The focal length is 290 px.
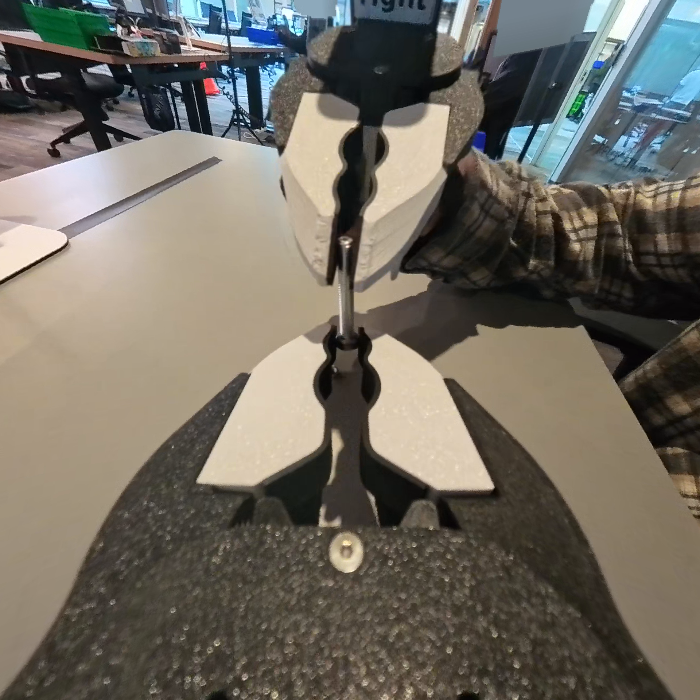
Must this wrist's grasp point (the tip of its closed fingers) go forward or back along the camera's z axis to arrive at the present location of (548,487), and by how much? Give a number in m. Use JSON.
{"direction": "back", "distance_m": 0.079}

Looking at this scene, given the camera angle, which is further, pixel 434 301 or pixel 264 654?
pixel 434 301

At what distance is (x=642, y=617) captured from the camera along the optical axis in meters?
0.153

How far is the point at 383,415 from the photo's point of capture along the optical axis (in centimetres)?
8.1

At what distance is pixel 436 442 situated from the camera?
0.242 ft

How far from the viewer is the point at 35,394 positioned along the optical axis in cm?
19.6

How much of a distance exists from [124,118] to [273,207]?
174.68 inches

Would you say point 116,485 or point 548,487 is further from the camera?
point 116,485

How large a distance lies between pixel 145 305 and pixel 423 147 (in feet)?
0.874

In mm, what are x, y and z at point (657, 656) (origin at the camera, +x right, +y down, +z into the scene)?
(151, 150, 144)

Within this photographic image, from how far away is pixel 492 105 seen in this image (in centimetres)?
145.2

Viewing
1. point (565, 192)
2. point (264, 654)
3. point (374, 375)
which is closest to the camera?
point (264, 654)

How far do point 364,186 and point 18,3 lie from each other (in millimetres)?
3714

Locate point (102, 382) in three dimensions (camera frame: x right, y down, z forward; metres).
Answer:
(-0.175, 0.023, 0.208)

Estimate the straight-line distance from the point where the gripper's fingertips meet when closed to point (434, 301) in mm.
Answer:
213

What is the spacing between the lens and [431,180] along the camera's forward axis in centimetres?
10.5

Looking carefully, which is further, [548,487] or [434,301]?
[434,301]

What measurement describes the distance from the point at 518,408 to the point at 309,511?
0.598 ft

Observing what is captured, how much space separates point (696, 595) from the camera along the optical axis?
0.536ft

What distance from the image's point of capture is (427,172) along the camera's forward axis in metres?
0.106

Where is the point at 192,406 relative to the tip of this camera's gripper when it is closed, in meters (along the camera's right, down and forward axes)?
(-0.109, 0.049, 0.061)

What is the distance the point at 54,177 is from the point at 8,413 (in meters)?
0.425

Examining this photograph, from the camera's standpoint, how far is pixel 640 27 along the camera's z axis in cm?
259.2

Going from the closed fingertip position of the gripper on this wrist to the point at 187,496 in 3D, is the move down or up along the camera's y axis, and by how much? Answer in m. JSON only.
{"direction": "down", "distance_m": 0.040}

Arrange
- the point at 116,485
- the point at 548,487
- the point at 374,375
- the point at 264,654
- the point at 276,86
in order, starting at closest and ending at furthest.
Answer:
the point at 264,654
the point at 548,487
the point at 374,375
the point at 276,86
the point at 116,485

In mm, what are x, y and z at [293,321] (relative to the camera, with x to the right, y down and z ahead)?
(-53, -27, 278)

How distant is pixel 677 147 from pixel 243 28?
6.357 m
